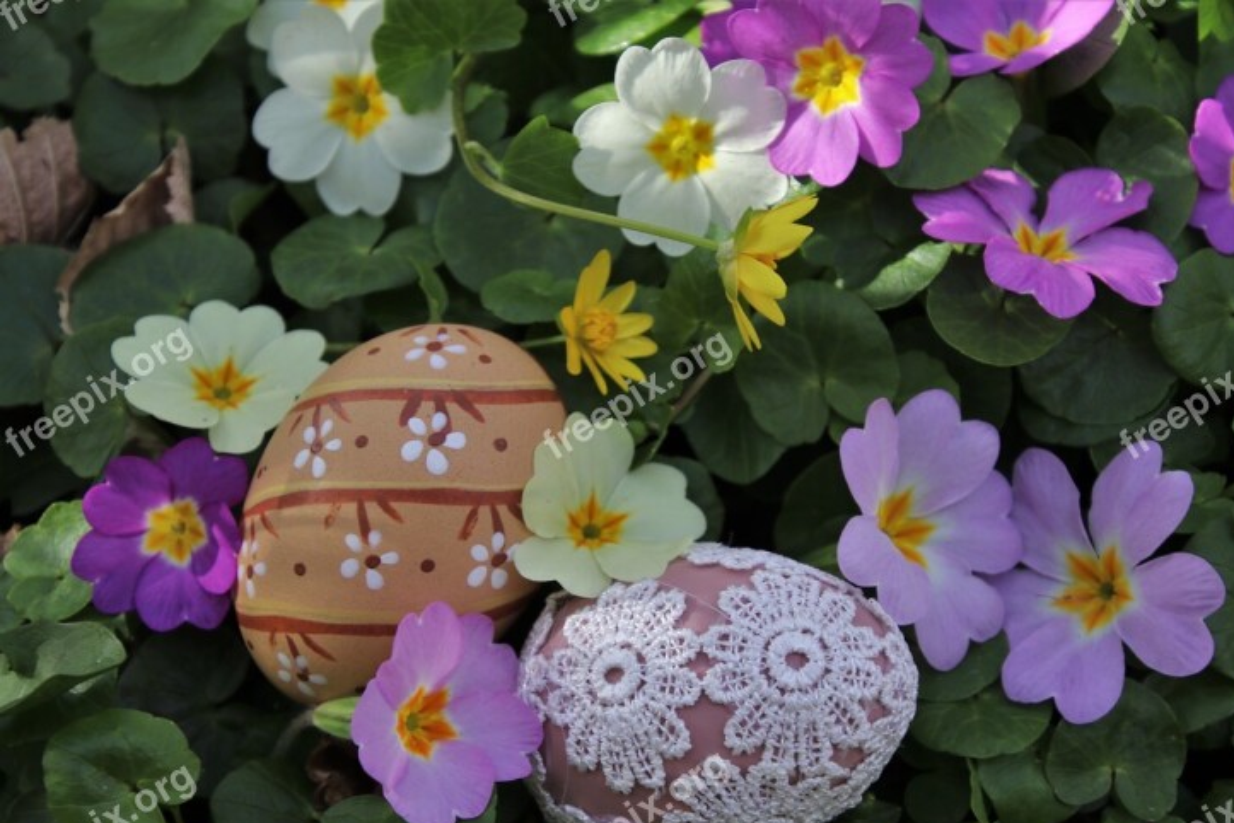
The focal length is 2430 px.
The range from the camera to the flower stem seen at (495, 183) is 0.374 m.
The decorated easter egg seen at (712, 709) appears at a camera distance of 0.333 m.
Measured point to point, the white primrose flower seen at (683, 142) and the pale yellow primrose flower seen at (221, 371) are 0.079 m apart.
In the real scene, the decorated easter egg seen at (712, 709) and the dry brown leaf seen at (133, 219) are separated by 0.135 m, point to point.
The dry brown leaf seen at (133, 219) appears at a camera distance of 0.398 m.
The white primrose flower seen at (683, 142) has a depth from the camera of 0.373 m.
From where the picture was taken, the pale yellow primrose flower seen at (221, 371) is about 0.374 m away.
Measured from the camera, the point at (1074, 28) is 0.379 m away.
